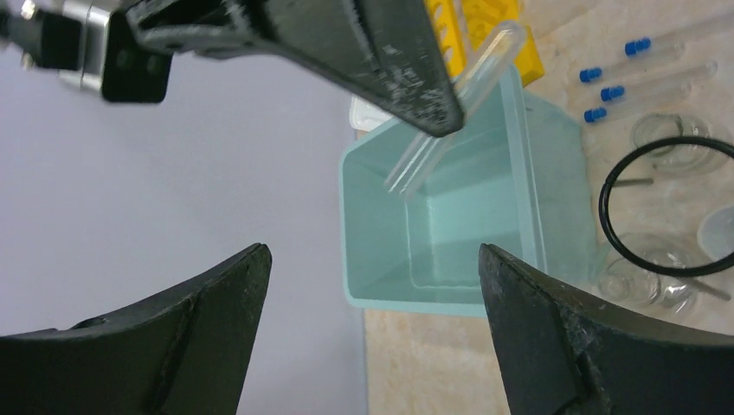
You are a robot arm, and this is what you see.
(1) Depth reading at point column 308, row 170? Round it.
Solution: Approximately 75 centimeters
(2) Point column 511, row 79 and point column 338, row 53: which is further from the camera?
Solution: Point column 511, row 79
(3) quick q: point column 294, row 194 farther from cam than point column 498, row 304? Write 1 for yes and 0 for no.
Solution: 1
